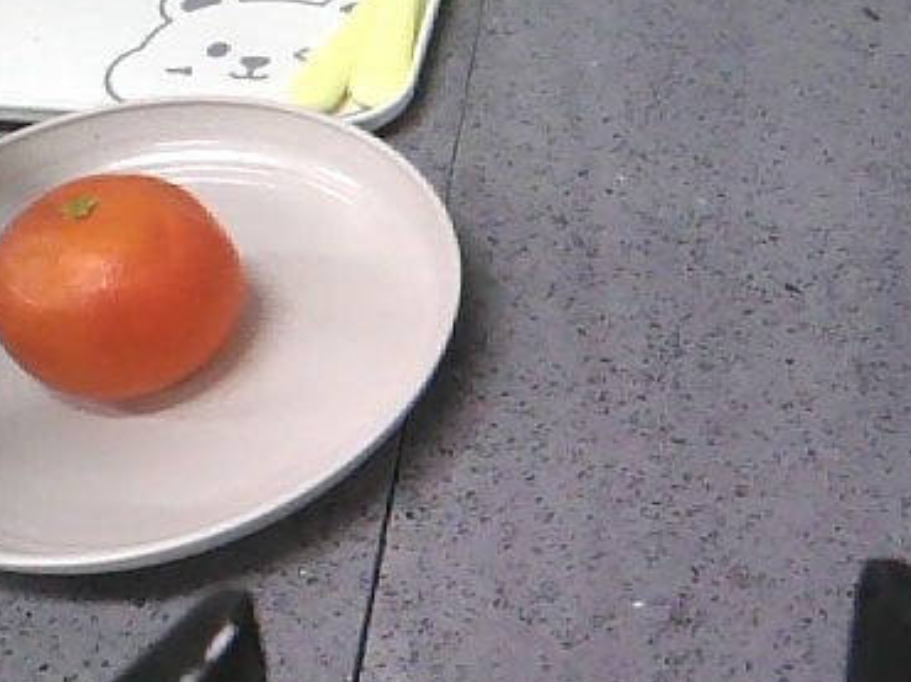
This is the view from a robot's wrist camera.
Q1. Which lies at the greater depth: the plate at (336,264) or the orange at (114,284)?
A1. The plate

Q2. Measure the width of the orange at (114,284) from the image.
A2. Approximately 7.2 centimeters

